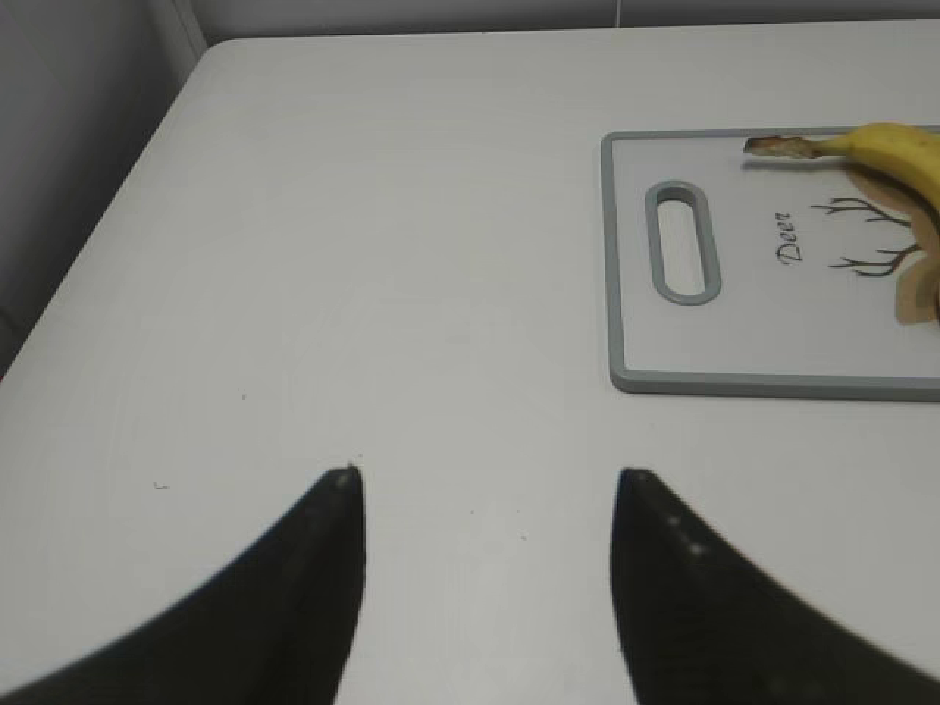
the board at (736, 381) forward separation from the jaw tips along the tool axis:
25.4 centimeters
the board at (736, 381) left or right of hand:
right
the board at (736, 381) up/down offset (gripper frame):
down 8.9 centimeters
